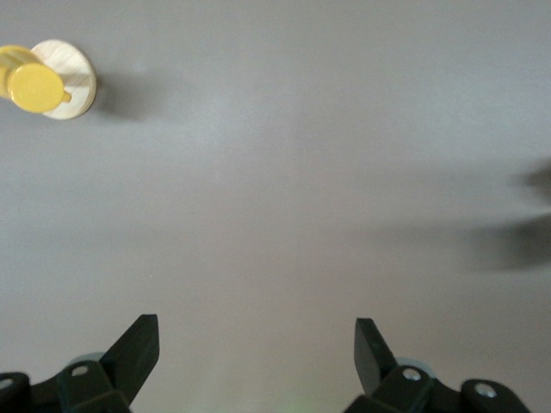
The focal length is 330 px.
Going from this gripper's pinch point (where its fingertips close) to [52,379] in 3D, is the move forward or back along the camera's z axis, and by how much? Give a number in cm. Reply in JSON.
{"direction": "back", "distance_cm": 6.0}

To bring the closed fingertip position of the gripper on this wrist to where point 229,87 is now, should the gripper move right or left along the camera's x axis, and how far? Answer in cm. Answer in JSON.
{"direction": "left", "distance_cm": 7.1}

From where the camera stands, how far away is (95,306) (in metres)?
0.668

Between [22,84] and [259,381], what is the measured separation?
0.629 metres

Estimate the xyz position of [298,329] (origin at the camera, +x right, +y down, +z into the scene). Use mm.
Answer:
(38, 226, 632)

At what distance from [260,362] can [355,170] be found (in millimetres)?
413

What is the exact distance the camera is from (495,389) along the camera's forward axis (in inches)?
3.75

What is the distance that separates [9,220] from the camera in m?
0.648

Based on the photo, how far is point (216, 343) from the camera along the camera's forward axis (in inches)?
25.84

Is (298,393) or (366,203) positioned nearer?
(366,203)

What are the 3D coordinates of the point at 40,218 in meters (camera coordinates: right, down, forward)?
(-0.462, 0.015, 0.641)

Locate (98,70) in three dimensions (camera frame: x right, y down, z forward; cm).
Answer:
(-31.1, -24.3, 57.3)

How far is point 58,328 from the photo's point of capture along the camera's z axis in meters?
0.687

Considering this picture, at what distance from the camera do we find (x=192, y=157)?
1.927 ft

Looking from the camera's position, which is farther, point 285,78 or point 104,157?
point 104,157

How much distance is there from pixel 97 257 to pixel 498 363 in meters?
0.778

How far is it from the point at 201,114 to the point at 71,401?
53.2 centimetres

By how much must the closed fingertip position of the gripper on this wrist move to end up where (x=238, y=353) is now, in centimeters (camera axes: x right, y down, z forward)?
(-6.7, 22.0, 49.1)

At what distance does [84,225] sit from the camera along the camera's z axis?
0.635 meters

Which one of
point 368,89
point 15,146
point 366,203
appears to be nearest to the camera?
point 368,89

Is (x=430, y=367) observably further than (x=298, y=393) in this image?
No

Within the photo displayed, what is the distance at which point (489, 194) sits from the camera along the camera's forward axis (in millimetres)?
548

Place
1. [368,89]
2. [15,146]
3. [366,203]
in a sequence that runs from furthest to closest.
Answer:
1. [15,146]
2. [366,203]
3. [368,89]

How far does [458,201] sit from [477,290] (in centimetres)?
16.4

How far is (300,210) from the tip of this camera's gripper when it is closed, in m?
0.430

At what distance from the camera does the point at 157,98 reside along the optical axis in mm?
573

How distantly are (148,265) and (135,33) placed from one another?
412 millimetres
